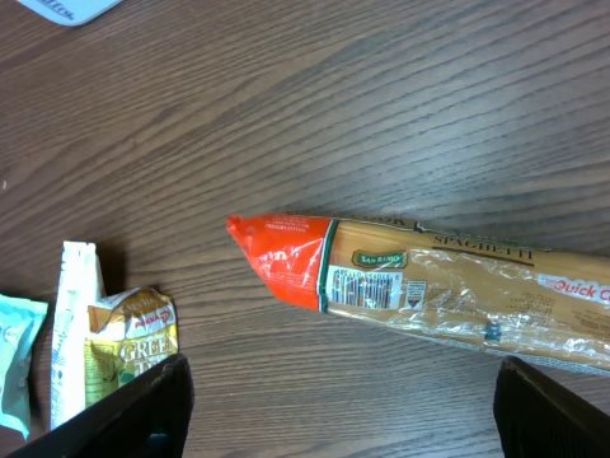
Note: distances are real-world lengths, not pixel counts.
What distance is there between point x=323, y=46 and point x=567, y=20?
About 0.159 m.
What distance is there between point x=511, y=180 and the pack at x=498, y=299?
Best guess: 0.084 m.
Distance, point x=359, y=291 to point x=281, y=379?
About 0.124 m, straight-line.
